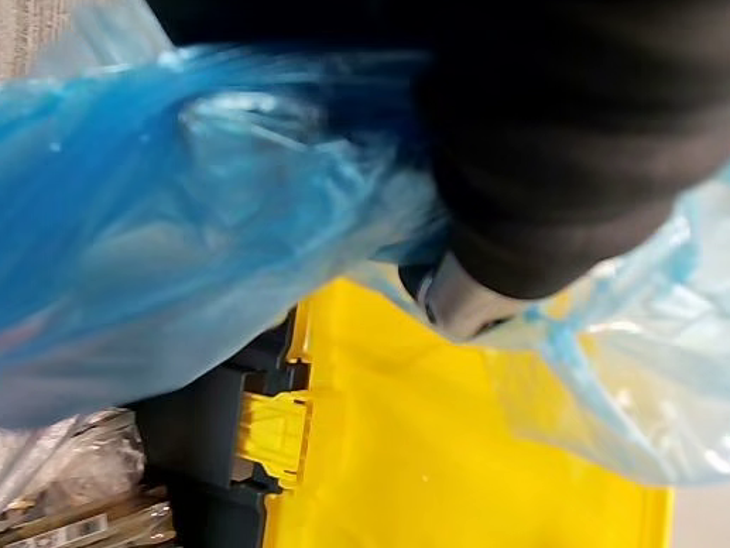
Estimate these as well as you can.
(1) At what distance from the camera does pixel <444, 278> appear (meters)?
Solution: approx. 0.085 m
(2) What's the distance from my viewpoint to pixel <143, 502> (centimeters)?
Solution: approx. 38.3 cm
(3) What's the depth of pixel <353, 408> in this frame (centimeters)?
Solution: approx. 39.9 cm
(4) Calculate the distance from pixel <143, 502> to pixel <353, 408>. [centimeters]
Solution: approx. 20.5 cm
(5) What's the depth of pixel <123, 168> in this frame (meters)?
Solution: approx. 0.095 m
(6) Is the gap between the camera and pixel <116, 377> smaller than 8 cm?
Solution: nope
